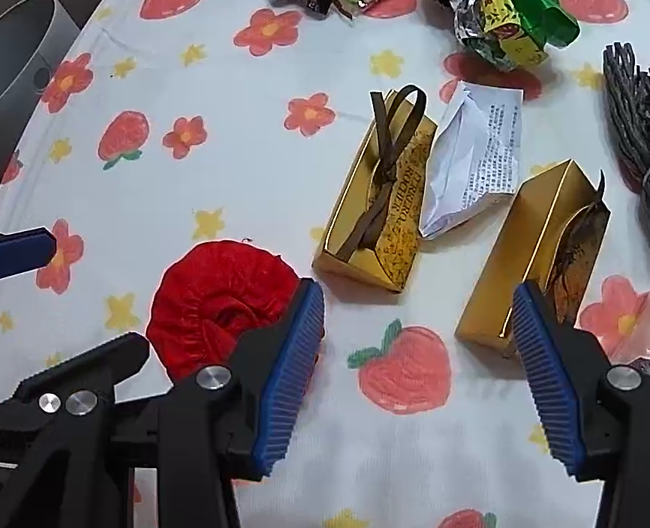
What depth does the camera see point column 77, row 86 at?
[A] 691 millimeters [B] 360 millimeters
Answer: B
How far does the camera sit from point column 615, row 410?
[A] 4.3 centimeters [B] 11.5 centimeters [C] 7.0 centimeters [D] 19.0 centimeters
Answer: C
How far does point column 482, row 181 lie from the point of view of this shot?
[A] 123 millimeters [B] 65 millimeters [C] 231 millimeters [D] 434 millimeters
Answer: C
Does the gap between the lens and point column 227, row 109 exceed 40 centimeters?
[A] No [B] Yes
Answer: A
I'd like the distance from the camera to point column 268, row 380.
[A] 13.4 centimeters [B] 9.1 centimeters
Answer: B
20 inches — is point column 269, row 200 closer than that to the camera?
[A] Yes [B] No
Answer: A
